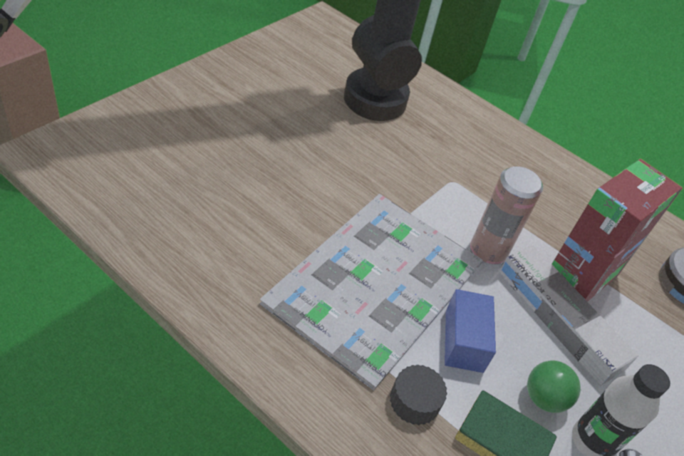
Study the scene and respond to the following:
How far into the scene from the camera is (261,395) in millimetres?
715

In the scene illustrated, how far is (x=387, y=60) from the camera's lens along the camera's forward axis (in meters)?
0.971

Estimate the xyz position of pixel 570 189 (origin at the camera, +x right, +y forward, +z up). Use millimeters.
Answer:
(344, 1015, 59)

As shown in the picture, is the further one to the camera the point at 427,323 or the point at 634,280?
the point at 634,280

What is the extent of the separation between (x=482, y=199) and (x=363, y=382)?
1.181 ft

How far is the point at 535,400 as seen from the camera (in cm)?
73.4

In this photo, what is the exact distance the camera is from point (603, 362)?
2.525 ft

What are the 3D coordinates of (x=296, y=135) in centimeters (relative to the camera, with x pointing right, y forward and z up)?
(-6.9, 100.4, 13.9)

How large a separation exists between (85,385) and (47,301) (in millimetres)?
237

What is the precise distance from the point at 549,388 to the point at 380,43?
1.759ft

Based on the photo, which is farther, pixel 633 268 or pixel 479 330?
pixel 633 268

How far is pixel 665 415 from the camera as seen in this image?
773mm

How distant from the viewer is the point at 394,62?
3.215ft

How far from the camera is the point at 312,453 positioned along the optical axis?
0.681 meters

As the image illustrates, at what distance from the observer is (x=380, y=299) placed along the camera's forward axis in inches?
31.90

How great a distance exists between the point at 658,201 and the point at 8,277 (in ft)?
4.465

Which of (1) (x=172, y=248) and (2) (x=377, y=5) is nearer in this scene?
(1) (x=172, y=248)
